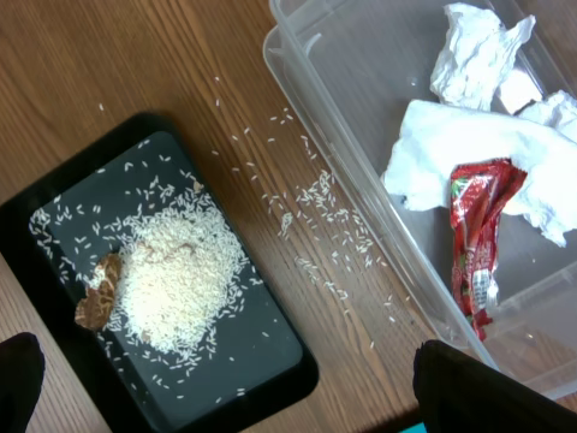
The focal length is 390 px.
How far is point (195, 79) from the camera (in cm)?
34.8
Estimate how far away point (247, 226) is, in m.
0.354
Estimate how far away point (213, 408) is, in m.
0.368
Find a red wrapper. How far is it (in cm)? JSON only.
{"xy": [477, 229], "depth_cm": 29.6}
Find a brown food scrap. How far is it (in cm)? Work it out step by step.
Pixel: (96, 298)
Edges: (85, 328), (119, 259)
Apparent span = sqrt((119 - 85)**2 + (328 - 259)**2) = 77 px
Actual span ~ 6.7 cm
Distance = focal length * actual span / apparent span = 390 * 6.7 / 77 = 33.9 cm
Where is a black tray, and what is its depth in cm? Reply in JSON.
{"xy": [259, 349], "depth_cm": 35.9}
